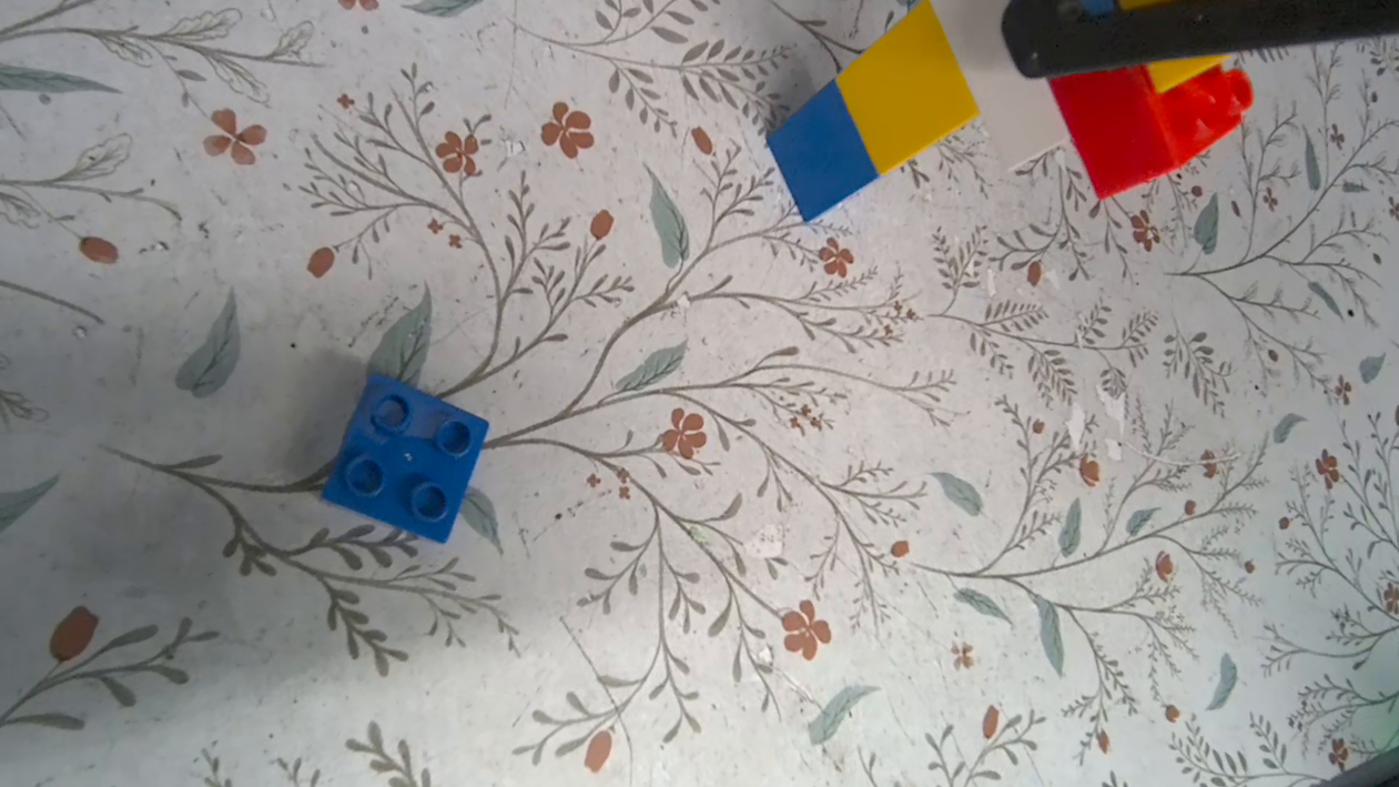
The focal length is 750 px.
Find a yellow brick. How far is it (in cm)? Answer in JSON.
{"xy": [906, 90], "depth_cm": 21.0}
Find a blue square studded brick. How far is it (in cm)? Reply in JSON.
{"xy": [404, 470], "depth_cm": 18.2}
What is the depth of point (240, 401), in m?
0.188
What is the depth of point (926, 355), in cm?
28.1
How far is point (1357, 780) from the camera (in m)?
0.360
